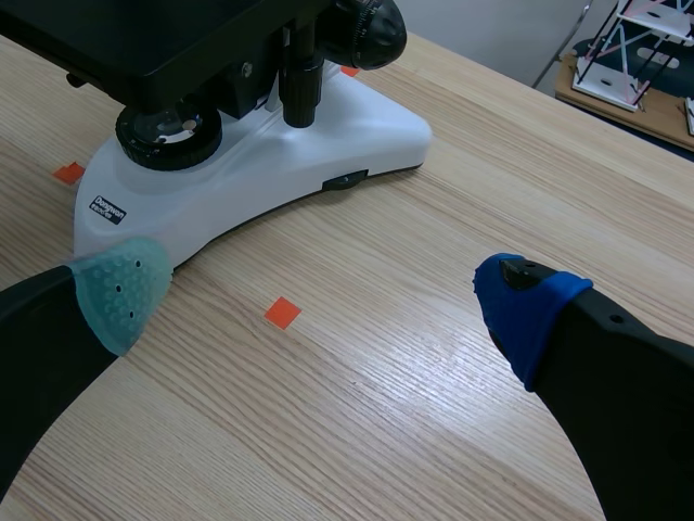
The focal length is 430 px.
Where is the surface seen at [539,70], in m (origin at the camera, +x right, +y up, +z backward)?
(0.572, 0.581, -1.296)

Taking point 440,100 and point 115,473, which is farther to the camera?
point 440,100

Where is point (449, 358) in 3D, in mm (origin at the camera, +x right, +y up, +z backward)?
(68, -72, -303)

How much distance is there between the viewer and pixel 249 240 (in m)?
0.333

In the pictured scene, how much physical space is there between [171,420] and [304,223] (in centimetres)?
17.2

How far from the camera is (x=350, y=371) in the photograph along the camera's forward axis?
28.9cm

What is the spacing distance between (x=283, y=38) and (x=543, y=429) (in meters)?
0.299

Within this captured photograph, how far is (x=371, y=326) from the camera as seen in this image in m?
0.309

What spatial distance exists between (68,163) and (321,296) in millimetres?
242

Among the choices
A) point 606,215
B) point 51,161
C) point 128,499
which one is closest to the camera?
point 128,499

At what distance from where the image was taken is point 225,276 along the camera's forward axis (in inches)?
12.37

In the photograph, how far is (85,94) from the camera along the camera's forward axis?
0.393 m

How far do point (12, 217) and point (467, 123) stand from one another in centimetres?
40.9

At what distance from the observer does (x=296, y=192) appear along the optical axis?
1.083 feet

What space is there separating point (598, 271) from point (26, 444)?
389mm

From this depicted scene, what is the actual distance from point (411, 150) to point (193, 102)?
17.6cm

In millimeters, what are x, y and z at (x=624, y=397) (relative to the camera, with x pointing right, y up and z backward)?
(47, -24, -73)

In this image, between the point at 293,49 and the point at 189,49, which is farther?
the point at 293,49

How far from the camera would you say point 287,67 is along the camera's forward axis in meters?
0.252

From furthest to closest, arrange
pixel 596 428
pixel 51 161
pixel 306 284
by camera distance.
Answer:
pixel 51 161
pixel 306 284
pixel 596 428

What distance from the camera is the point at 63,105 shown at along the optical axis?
38.2cm

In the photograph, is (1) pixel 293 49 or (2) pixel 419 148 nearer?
(1) pixel 293 49

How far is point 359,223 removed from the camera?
35.5 cm
